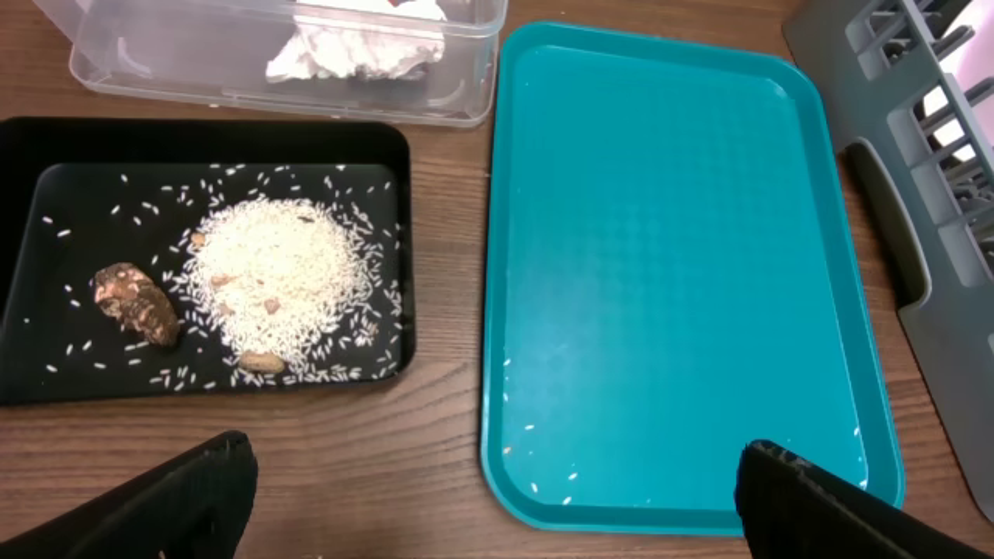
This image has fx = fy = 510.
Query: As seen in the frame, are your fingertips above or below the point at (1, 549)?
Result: Above
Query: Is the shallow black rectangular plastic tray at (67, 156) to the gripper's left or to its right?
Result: Left
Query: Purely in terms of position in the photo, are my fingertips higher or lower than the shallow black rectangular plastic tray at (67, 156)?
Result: Lower
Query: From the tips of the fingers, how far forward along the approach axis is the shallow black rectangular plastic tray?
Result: 10.9 in
